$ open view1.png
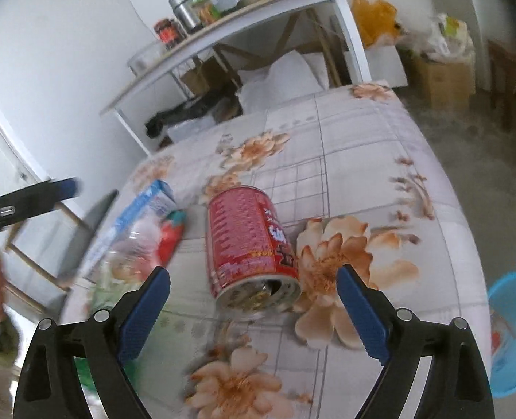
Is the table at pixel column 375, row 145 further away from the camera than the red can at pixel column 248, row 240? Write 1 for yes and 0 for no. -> 1
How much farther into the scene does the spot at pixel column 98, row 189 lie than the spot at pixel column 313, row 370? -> 45.4 in
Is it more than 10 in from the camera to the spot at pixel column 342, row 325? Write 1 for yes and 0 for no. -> 0
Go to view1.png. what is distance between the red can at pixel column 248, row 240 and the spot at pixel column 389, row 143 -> 8.1 in
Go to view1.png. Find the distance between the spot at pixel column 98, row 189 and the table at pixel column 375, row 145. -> 64.1 in
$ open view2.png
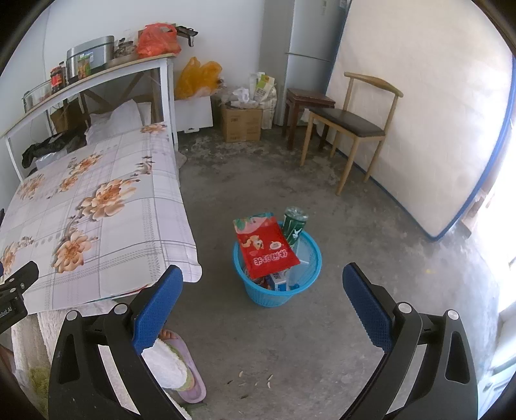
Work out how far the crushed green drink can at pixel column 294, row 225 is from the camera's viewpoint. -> 22.4 in
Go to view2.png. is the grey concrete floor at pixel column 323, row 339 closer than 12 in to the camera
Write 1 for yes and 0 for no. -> 0
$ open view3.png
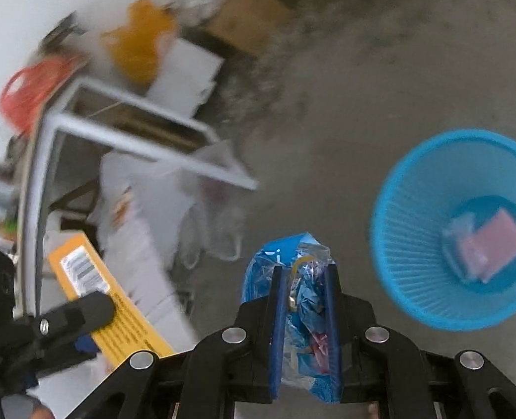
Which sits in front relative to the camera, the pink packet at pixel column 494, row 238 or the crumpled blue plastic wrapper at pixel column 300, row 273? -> the crumpled blue plastic wrapper
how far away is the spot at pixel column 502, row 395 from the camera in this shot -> 1.8 in
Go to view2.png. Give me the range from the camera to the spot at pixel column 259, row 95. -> 61.7 in
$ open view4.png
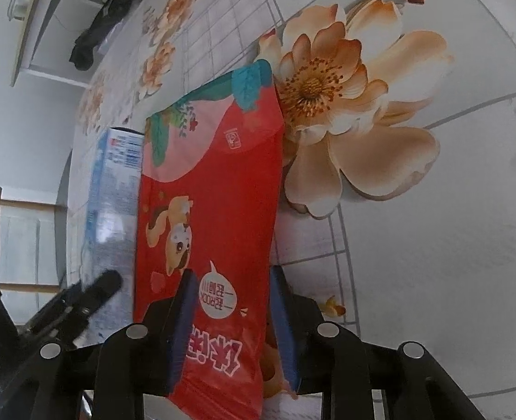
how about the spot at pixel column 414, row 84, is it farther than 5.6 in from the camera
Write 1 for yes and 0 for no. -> 0
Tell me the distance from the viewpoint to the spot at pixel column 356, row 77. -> 3.8 in
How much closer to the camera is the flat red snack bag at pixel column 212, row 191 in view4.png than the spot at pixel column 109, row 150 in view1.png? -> 46.9 in
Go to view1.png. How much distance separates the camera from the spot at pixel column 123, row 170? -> 56.4 in
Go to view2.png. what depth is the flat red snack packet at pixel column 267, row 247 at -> 21.7 in
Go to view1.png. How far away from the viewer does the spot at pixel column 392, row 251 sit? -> 5.9 in
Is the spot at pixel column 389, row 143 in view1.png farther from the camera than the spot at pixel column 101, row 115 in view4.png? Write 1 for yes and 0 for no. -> 0
